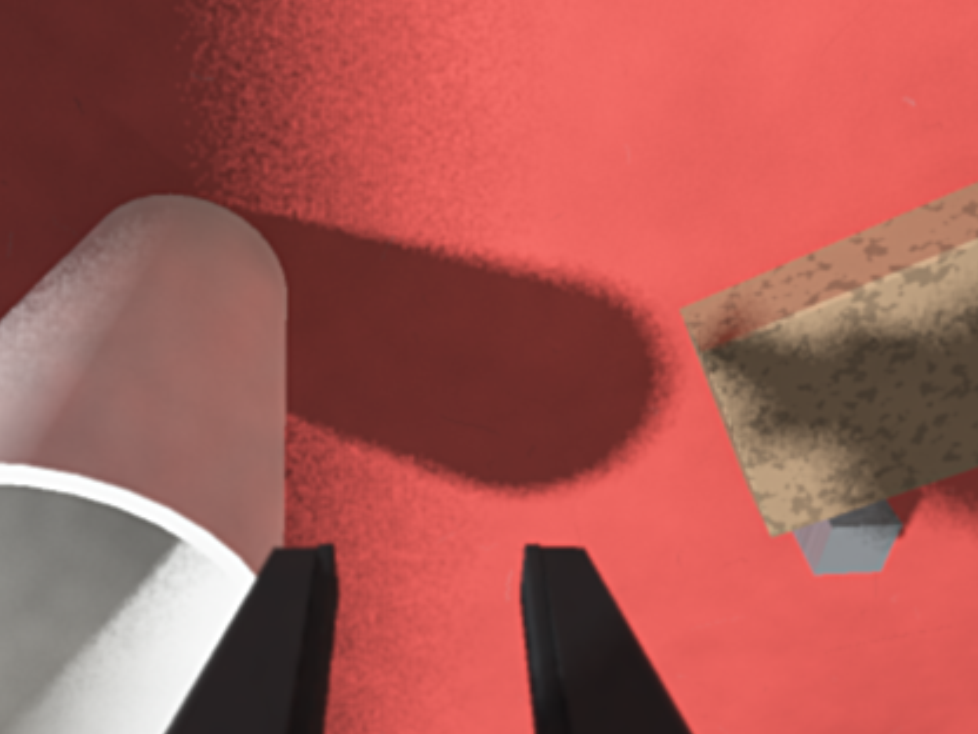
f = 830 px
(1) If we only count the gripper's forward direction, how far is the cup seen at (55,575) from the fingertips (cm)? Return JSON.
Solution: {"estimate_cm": 3.9}
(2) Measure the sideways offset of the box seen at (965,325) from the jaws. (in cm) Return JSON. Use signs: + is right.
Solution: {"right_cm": 12.1}
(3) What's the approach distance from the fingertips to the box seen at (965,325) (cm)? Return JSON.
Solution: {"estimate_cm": 9.3}
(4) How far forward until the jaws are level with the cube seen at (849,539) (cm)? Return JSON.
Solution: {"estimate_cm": 9.3}
